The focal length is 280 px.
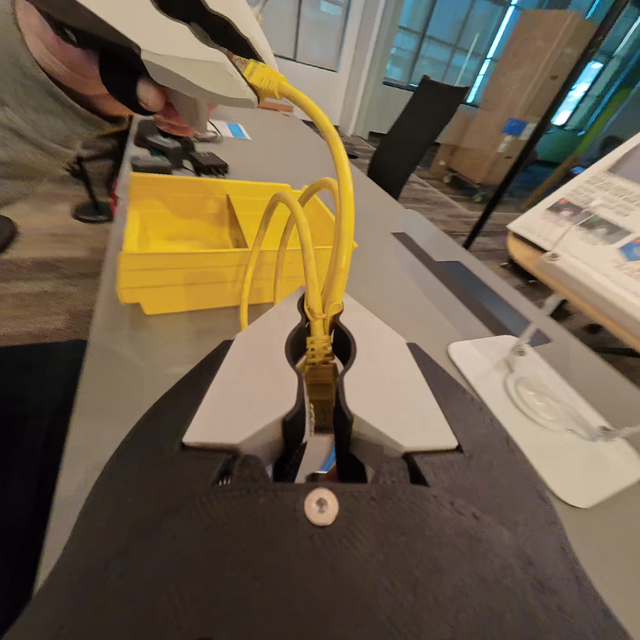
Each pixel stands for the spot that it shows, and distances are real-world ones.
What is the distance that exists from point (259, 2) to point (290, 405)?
248.4 centimetres

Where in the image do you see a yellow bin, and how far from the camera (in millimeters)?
[189, 264], 315 millimeters

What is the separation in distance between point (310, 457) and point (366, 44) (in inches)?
223.37

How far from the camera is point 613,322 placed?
269mm

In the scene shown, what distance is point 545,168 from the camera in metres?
4.31

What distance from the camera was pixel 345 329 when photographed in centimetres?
10.1

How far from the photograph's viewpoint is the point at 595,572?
258 mm

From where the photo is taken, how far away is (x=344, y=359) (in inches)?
4.12

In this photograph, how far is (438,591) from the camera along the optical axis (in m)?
0.04

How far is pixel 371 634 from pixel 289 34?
220.95 inches

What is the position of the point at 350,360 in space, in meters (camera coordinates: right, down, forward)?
(0.010, 0.013, 0.089)

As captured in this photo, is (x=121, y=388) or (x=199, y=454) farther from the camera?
(x=121, y=388)

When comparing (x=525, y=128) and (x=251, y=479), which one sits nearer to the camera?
(x=251, y=479)

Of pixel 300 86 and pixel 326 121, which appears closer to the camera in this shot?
pixel 326 121

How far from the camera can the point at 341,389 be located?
3.05 inches

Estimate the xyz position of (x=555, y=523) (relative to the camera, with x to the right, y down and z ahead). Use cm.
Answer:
(4.4, 3.8, 5.2)

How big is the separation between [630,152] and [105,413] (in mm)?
630

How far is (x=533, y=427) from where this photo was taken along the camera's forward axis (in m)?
0.35
